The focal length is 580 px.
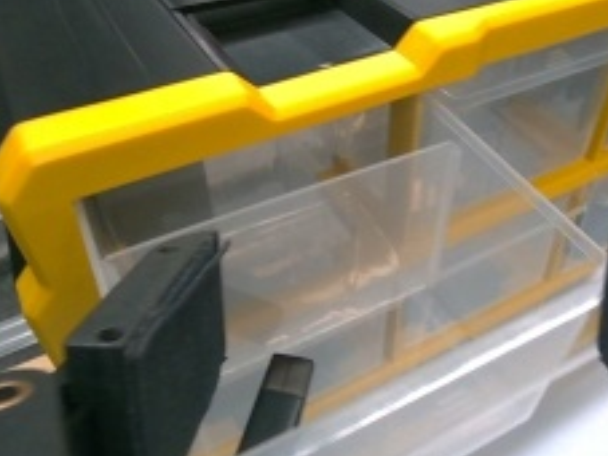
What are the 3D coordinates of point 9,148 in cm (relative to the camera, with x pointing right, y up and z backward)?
(-7.4, 2.0, -15.3)

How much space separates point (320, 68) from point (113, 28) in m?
0.069

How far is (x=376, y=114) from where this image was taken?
8.40 inches

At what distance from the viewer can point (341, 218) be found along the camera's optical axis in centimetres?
18.4

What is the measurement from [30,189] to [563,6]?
187 mm

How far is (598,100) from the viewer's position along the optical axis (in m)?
0.268

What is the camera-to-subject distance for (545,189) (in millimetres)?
286

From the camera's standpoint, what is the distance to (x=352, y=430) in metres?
0.115

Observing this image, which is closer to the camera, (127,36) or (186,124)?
(186,124)

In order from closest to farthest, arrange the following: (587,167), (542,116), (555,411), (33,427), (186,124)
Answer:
(33,427) → (186,124) → (542,116) → (587,167) → (555,411)

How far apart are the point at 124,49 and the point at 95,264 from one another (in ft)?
0.239

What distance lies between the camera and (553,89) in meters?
0.247

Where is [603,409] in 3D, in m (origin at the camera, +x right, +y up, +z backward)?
(0.227, -0.137, -0.418)

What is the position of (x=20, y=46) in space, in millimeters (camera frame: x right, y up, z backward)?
(-88, 56, -189)

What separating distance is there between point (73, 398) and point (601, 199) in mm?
306

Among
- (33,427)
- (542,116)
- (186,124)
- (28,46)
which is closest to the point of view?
(33,427)

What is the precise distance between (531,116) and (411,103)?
3.18 inches

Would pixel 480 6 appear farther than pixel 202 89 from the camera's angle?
Yes

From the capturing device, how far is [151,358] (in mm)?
73

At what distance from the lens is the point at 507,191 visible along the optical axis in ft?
0.562

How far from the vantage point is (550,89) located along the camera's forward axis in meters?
0.246

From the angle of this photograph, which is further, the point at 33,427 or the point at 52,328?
the point at 52,328

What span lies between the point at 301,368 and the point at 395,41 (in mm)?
118
